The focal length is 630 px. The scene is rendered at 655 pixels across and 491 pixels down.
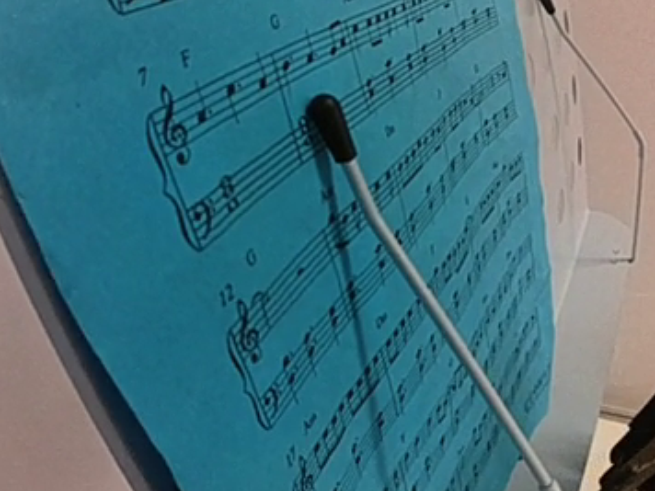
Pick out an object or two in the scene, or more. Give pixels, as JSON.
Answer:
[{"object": "thin wire page holder", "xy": [440, 308]}]

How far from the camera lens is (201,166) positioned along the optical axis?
9.6 centimetres

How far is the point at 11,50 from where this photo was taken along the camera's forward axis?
6.8 centimetres

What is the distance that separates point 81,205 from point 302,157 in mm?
50

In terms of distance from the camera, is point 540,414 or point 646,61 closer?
point 540,414

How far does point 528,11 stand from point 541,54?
0.026 metres

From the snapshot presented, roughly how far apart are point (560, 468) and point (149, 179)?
0.237 m

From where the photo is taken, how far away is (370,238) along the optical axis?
0.453 ft

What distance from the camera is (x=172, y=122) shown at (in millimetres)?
90

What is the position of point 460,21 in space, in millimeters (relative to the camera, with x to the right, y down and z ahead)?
(43, -71, 187)

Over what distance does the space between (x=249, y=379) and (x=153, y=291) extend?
0.026 metres

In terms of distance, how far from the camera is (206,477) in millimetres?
95

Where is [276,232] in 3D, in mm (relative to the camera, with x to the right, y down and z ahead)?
(-9, -2, 111)

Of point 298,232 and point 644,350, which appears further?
point 644,350

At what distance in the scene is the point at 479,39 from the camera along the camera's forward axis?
20.2 cm

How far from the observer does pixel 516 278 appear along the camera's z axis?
235 millimetres

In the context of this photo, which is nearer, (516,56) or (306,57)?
(306,57)

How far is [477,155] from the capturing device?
0.649ft
